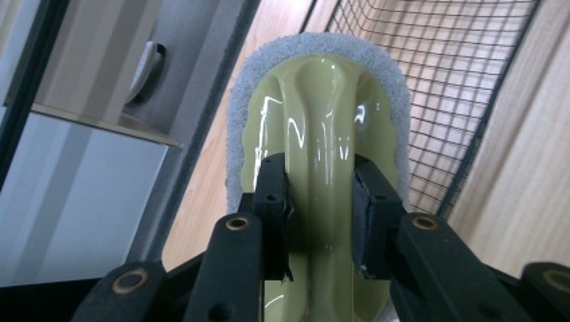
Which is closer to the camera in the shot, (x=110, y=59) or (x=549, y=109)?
(x=549, y=109)

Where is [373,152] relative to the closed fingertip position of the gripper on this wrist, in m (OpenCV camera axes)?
(0.026, -0.011, 0.005)

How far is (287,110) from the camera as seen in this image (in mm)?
93

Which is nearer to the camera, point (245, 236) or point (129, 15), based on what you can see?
point (245, 236)

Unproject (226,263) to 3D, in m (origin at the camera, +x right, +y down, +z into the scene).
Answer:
(-0.012, 0.021, 0.059)

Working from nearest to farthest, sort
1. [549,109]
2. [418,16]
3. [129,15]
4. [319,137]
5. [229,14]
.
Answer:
[319,137] → [549,109] → [418,16] → [129,15] → [229,14]

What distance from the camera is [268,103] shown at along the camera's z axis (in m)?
0.11

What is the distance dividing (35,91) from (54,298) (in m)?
0.84

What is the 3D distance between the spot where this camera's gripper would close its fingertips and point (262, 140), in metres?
0.02

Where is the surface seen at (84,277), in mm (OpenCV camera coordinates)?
(-882, 509, 1269)

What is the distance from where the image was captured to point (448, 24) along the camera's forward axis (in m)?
0.28

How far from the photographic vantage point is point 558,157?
0.22 metres

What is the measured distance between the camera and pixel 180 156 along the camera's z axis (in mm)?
1415

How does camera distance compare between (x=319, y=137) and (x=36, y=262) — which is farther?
(x=36, y=262)

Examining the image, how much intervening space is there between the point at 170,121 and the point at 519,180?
5.066 feet

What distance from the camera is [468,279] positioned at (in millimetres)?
54

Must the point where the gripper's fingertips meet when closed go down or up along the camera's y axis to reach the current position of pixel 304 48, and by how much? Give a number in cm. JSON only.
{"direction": "up", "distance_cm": 6.0}

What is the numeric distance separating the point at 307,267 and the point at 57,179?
129.6cm

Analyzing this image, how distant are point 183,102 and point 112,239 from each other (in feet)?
2.39

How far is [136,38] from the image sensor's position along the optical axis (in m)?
1.13

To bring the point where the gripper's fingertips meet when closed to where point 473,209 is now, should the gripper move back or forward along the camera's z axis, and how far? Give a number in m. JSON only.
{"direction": "forward", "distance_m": 0.127}

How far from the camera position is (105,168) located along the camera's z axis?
1.18 m

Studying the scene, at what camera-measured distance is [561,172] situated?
0.701ft

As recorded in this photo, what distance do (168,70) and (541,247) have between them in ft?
5.73

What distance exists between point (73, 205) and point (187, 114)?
0.63 m

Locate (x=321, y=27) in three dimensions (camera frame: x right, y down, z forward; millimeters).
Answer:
(45, -166, 359)

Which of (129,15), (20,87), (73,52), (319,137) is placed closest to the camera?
(319,137)
